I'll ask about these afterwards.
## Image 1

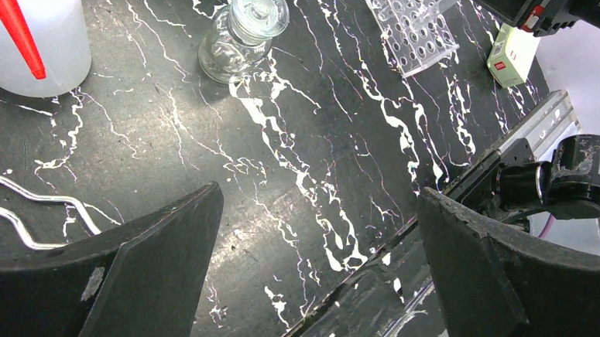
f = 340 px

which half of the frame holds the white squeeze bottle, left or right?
left
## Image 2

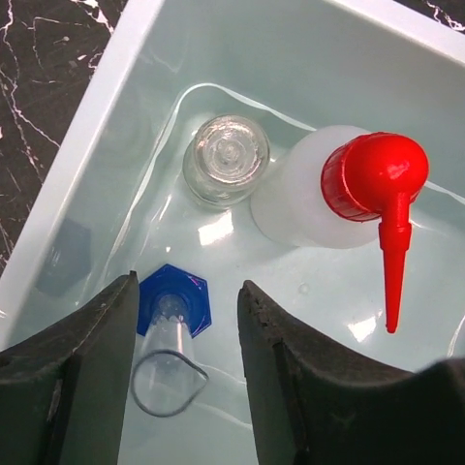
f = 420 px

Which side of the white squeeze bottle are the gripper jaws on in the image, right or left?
left
